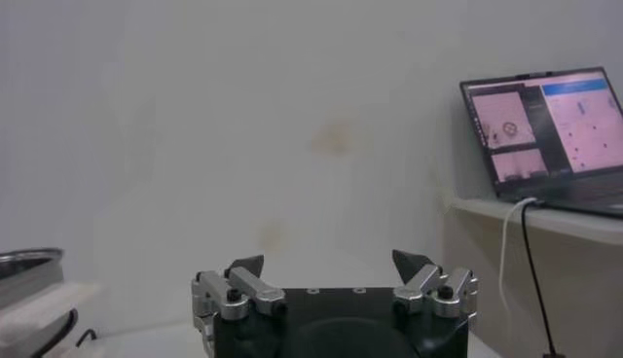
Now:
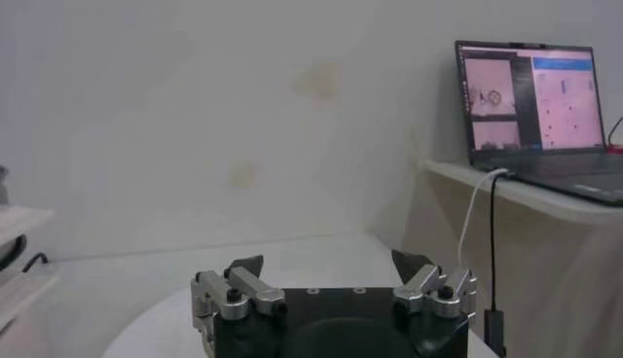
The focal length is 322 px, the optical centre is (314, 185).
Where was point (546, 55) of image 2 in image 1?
[555, 82]
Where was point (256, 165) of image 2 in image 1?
[283, 223]
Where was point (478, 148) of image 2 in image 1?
[502, 180]
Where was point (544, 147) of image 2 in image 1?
[574, 170]
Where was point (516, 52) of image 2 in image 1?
[523, 83]
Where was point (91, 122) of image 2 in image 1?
[133, 200]
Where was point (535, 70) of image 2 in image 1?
[547, 97]
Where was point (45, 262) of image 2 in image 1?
[94, 338]
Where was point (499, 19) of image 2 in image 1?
[500, 56]
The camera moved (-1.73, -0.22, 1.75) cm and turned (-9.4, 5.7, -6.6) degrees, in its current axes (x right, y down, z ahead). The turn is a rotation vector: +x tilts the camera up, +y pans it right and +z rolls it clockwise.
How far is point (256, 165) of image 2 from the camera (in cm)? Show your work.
In image 1: (283, 223)
Lens distortion: small
Without the rotation = (283, 223) rotated by (9.4, -5.7, 6.6) degrees = (249, 165)
Shift in x = 249 - 256 = -7 px, too small to triangulate
Estimated depth ≈ 64.0 cm
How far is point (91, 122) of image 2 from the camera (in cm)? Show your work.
In image 1: (133, 200)
Lens distortion: small
Without the rotation = (133, 200) rotated by (9.4, -5.7, 6.6) degrees = (88, 122)
Shift in x = 88 - 91 = -3 px, too small to triangulate
Estimated depth ≈ 54.8 cm
